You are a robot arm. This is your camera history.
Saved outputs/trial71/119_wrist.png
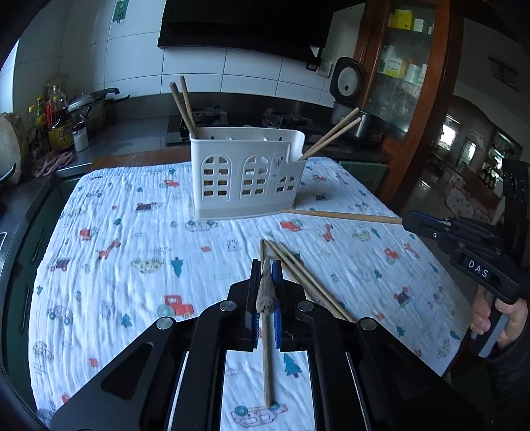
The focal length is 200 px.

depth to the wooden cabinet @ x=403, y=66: 77.7cm
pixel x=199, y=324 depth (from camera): 6.6cm
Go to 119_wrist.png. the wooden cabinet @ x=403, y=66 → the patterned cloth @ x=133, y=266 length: 150.4cm
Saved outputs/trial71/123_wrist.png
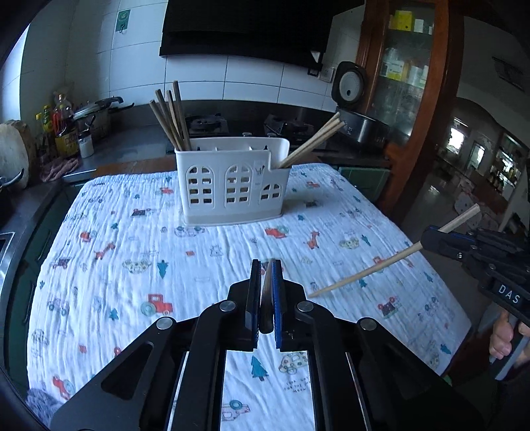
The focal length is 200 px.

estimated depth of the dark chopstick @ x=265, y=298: 9.7cm
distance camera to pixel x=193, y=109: 94.9cm
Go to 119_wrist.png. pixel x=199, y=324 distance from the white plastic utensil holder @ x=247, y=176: 26.4cm
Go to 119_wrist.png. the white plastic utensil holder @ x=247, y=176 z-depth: 31.0cm
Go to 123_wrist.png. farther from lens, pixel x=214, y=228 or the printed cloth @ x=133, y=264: Pixel x=214, y=228
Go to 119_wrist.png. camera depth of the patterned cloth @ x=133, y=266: 23.8cm
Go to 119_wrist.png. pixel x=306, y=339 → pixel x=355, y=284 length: 25.2cm
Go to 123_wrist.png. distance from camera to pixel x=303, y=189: 51.3cm
